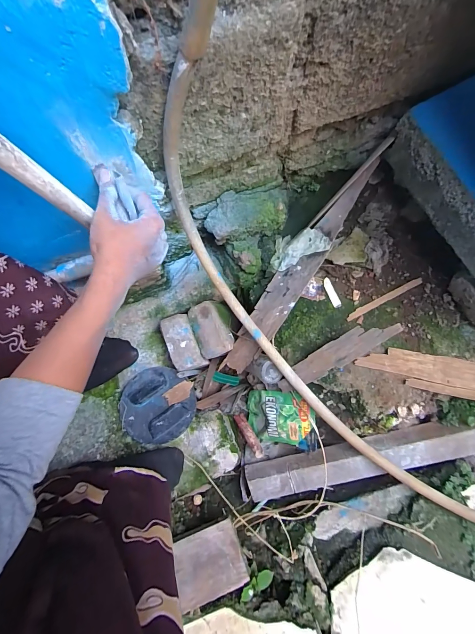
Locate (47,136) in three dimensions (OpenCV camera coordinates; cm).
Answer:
(-18.7, -17.8, 29.8)

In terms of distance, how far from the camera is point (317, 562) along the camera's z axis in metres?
0.497

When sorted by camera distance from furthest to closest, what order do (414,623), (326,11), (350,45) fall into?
(414,623)
(350,45)
(326,11)

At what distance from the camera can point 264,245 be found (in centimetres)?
58.0

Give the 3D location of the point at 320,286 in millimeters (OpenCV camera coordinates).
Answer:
(156, -58, 571)

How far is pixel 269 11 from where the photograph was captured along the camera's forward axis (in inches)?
11.36

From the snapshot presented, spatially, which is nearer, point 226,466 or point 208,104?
point 208,104

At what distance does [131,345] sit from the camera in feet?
1.977

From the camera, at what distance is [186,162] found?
429 mm

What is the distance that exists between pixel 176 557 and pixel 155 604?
25.5 cm

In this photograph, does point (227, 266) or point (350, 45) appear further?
point (227, 266)

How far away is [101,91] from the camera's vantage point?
274mm

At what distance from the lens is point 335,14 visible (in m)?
0.312

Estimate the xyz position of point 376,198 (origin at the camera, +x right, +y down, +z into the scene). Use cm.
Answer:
(26.7, -22.6, 58.0)

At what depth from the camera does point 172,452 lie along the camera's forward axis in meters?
0.551

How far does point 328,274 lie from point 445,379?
264 mm

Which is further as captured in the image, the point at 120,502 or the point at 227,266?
the point at 227,266

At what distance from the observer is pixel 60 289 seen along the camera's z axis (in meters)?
0.406

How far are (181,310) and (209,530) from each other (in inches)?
15.14

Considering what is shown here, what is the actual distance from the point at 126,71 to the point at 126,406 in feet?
1.624

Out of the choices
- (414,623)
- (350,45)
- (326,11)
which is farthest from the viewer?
(414,623)

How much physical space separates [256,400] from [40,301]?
42.8 centimetres

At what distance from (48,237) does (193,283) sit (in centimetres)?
26.9
